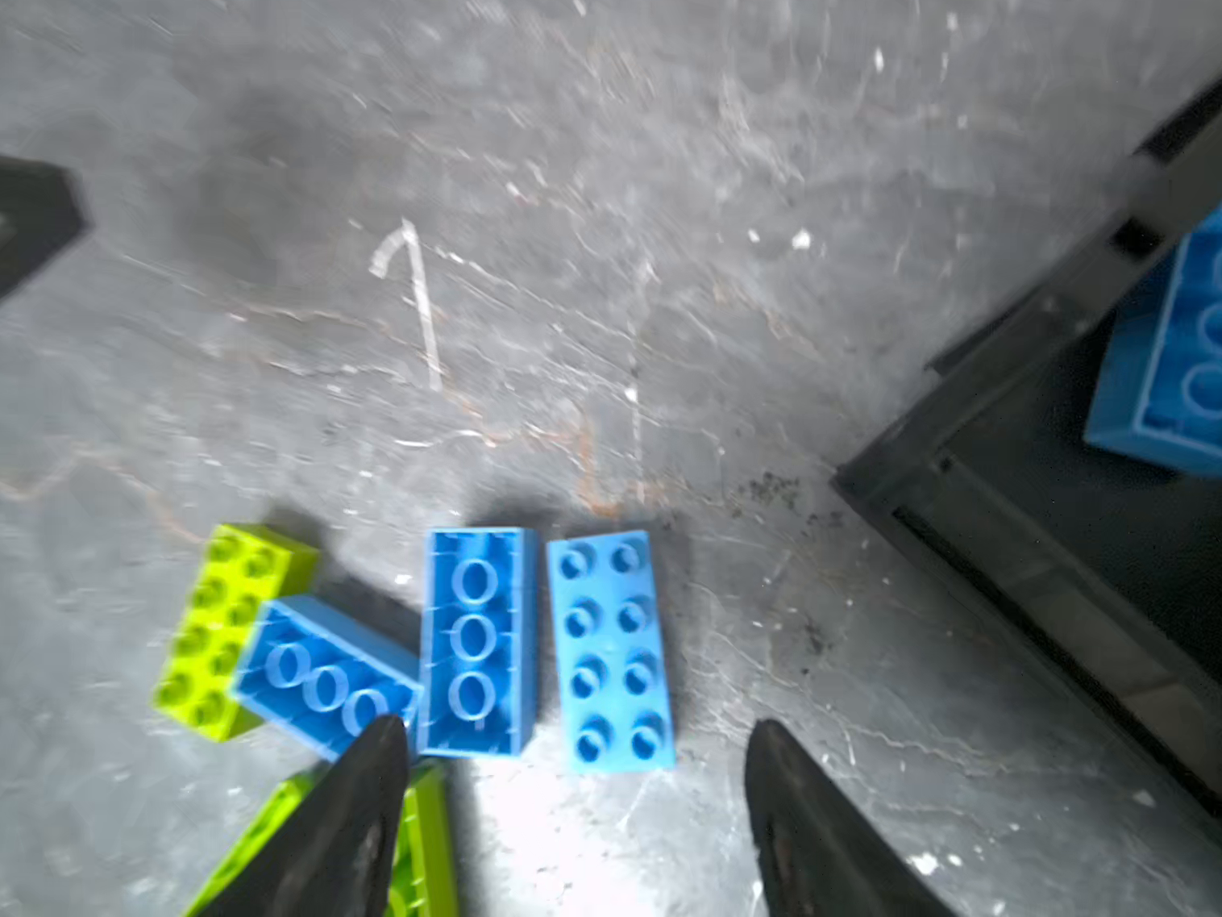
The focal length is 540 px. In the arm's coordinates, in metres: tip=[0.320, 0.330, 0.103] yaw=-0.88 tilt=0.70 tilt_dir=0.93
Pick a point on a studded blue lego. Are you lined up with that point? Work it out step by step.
Studded blue lego: pixel (612, 649)
Spot straight below the gripper: (618, 664)
Offset right in the picture ≈ -0.002 m
Offset up in the picture ≈ 0.004 m
Picture right, in the arm's axes = (cos(yaw), sin(yaw)) = (cos(-0.88), sin(-0.88)) = (0.637, -0.771)
Picture up, in the arm's axes = (-sin(yaw), cos(yaw)) = (0.771, 0.637)
Move = offset right × picture right + offset up × picture up = -0.002 × (0.637, -0.771) + 0.004 × (0.771, 0.637) = (0.002, 0.004) m
New position = tip + move = (0.320, 0.330) + (0.002, 0.004) = (0.322, 0.334) m
Distance to move = √(0.002² + 0.004²) = 0.004 m
Lined up (within 0.02 m)? 0.004 < 0.02, so yes
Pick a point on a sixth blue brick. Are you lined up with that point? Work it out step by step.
Sixth blue brick: pixel (1218, 335)
Spot straight below the gripper: (618, 664)
Offset right in the picture ≈ 0.160 m
Offset up in the picture ≈ 0.082 m
Picture right, in the arm's axes = (cos(yaw), sin(yaw)) = (cos(-0.88), sin(-0.88)) = (0.637, -0.771)
Picture up, in the arm's axes = (-sin(yaw), cos(yaw)) = (0.771, 0.637)
Move = offset right × picture right + offset up × picture up = 0.160 × (0.637, -0.771) + 0.082 × (0.771, 0.637) = (0.165, -0.071) m
New position = tip + move = (0.320, 0.330) + (0.165, -0.071) = (0.485, 0.259) m
Distance to move = √(0.165² + (-0.071)²) = 0.180 m
Lined up (within 0.02 m)? 0.180 ≥ 0.02, so no
